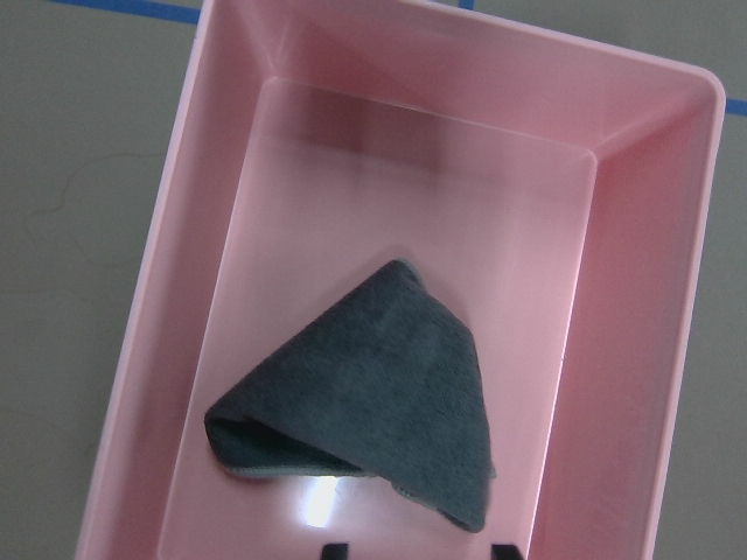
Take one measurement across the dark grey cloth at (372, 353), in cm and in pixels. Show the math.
Real span ≈ 12.9 cm
Edges: (343, 473), (395, 261)
Apparent span = √((395 − 343)² + (473 − 261)²) = 218 px
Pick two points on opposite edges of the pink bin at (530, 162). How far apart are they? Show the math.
Real span ≈ 24.7 cm
Edges: (142, 263), (684, 350)
Apparent span = √((684 − 142)² + (350 − 263)²) = 549 px
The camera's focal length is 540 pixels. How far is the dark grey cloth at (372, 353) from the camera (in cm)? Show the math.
Distance from the camera = focal length × real span / apparent span = 540 × 12.9 / 218 = 32.0 cm
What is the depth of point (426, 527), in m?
0.34
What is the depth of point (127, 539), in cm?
27.0
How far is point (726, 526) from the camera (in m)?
0.35
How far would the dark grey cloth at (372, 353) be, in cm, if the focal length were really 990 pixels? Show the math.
Distance from the camera = focal length × real span / apparent span = 990 × 12.9 / 218 = 58.6 cm
